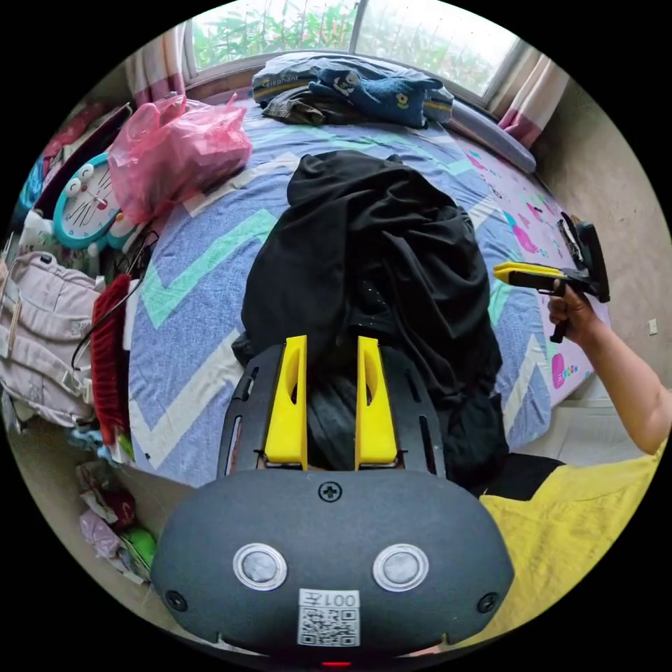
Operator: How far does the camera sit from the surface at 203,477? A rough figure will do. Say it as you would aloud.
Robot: Two hundred thirty millimetres
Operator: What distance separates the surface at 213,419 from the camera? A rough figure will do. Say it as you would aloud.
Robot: Two hundred fifty-four millimetres
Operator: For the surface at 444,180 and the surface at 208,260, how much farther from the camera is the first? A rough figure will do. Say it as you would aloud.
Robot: One hundred thirty millimetres
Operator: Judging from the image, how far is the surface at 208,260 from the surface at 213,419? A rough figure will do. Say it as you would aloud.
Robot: Two hundred eighty-three millimetres
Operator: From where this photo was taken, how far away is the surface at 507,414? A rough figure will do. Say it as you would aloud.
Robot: Three hundred ten millimetres
